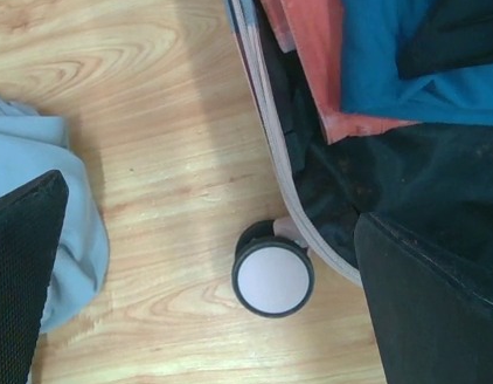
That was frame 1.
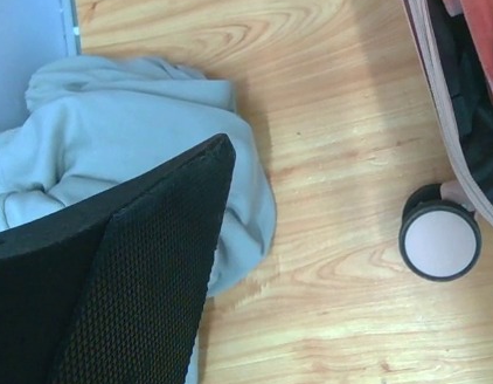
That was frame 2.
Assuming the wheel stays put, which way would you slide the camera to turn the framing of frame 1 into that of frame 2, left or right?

Left

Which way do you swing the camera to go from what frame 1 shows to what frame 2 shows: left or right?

Left

